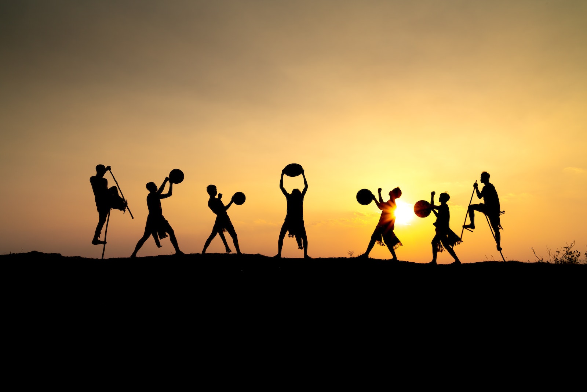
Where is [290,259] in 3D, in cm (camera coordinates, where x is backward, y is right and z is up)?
(-1185, -9, -205)

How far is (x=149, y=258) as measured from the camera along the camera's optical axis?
1155 cm

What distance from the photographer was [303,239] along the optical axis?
11047mm

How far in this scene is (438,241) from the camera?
1101cm

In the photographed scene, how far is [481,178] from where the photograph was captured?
12180 millimetres

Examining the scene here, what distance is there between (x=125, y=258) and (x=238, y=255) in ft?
11.7

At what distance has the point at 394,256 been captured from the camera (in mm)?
11406

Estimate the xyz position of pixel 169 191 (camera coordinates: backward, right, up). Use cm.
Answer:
(-1123, -380, 12)

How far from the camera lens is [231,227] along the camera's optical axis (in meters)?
11.6

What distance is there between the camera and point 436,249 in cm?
1098

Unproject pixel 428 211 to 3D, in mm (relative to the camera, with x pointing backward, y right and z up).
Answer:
(-11359, 4182, -465)

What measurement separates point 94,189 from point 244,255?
5.10 m

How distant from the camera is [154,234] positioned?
35.7ft

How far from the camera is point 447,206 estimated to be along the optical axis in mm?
11125

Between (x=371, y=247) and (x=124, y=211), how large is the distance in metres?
8.10
